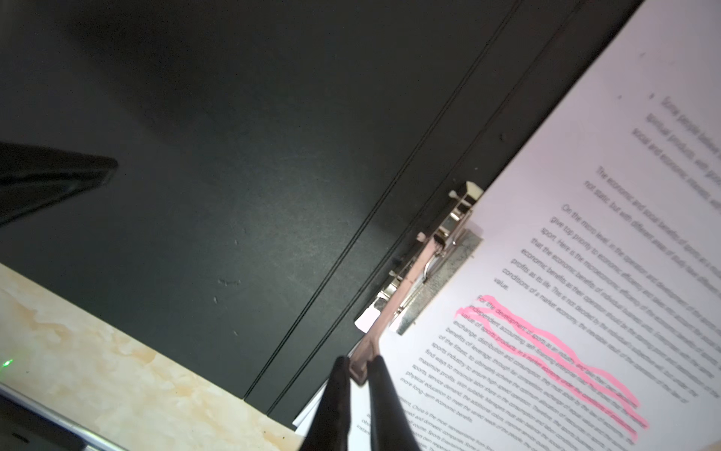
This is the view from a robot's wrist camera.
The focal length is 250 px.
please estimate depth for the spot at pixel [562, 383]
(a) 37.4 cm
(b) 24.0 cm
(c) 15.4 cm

c

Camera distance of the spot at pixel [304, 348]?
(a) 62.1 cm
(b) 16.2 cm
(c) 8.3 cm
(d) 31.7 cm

b

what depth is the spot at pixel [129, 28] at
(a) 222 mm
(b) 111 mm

b

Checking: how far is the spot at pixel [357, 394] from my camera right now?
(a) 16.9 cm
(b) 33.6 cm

a

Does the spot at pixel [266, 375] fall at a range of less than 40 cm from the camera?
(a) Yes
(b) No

a

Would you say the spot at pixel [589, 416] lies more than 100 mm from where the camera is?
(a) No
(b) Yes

b

